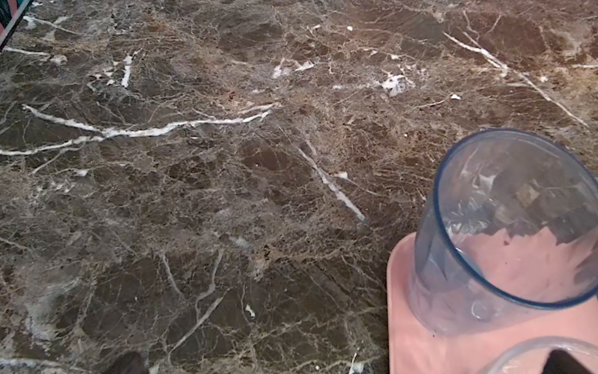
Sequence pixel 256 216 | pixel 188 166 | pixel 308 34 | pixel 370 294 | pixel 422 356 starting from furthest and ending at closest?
pixel 308 34 > pixel 188 166 > pixel 256 216 > pixel 370 294 > pixel 422 356

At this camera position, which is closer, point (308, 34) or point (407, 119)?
point (407, 119)

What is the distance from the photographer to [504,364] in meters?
0.153

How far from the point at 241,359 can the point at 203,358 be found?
0.025 meters

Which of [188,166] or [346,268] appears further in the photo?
[188,166]

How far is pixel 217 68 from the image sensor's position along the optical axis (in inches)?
16.07

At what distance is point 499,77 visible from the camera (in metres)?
0.390

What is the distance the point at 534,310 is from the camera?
0.525ft

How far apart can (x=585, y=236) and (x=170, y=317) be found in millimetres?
266

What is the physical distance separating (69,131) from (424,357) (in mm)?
346

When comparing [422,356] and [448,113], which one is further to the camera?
[448,113]

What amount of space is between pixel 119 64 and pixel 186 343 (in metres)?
0.266

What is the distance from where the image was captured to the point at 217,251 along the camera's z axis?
32.7 centimetres

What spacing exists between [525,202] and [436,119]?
17.4 cm

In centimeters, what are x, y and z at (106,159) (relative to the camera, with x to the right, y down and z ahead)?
(-16.5, -2.4, 36.8)

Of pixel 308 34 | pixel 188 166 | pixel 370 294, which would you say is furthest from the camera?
pixel 308 34

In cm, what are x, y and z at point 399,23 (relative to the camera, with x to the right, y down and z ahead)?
(11.4, -17.3, 42.8)

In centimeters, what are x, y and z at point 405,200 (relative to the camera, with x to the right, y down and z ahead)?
(9.1, 1.0, 33.6)

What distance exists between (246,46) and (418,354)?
0.314m

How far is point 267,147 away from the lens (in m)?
0.366

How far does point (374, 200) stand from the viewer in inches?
13.30

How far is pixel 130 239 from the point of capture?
33.5 cm

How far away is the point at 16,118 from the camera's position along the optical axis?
391 millimetres
